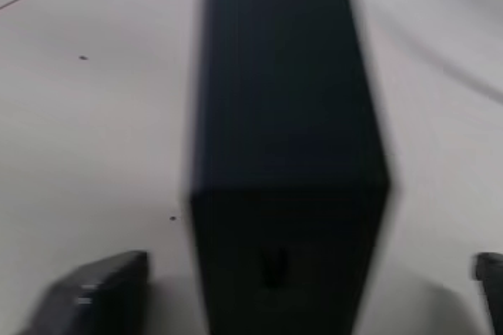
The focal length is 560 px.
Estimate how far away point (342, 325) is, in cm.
7.3
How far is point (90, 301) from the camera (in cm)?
7.3
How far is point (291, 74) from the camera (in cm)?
6.5
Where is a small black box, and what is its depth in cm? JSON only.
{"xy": [281, 190], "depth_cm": 5.7}
